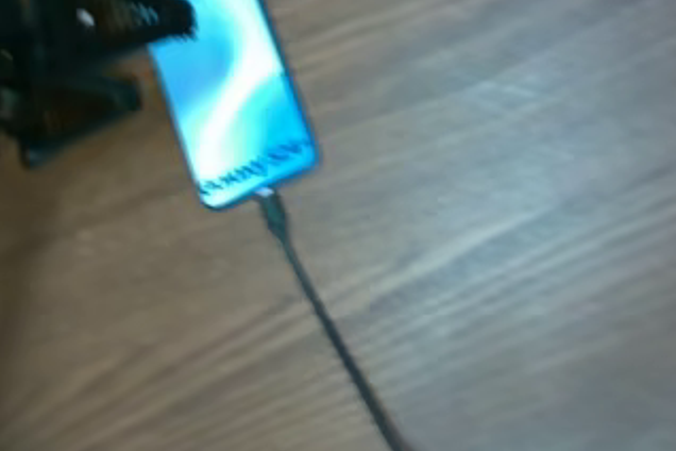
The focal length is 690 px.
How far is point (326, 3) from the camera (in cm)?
38.5
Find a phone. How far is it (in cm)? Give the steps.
Location: (247, 139)
Endpoints: (162, 84), (275, 42)
Size in the image = √((275 − 162)² + (84 − 42)²) = 121 px
True size ≈ 7.3 cm
Distance = focal length × true size ÷ size in the image = 690 × 7.3 ÷ 121 = 41.6 cm
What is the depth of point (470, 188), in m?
0.363
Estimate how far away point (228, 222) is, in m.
0.408
